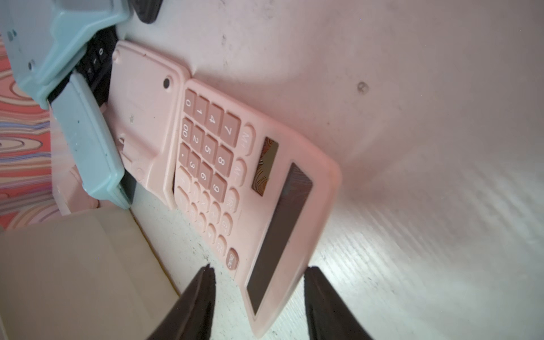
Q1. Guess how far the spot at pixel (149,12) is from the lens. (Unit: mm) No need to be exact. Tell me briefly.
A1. Roughly 162 mm.

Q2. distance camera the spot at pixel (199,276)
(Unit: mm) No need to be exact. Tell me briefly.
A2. 84 mm.

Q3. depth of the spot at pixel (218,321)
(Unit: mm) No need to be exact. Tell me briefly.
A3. About 230 mm.

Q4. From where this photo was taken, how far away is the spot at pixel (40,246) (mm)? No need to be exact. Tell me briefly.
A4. It's roughly 214 mm from the lens.

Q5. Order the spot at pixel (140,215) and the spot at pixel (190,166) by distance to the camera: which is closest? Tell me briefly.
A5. The spot at pixel (190,166) sits closer.

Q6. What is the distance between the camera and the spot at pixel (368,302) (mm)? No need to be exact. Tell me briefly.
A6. I'd say 123 mm.

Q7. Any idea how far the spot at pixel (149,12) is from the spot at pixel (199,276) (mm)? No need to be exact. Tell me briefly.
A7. Around 198 mm.

